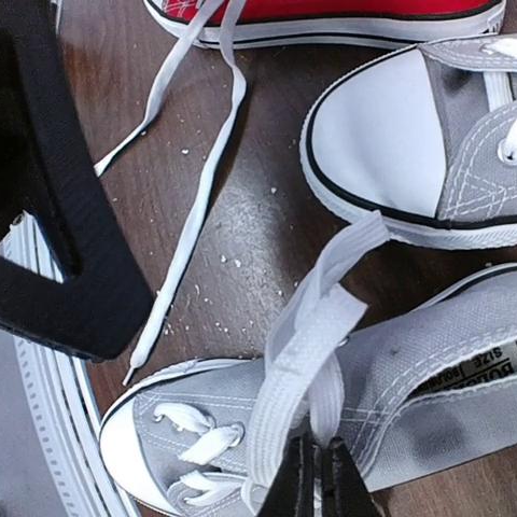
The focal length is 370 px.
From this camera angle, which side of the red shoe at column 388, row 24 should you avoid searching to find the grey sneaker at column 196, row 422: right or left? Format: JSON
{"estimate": "right"}
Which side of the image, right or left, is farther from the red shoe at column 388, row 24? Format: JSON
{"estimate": "left"}
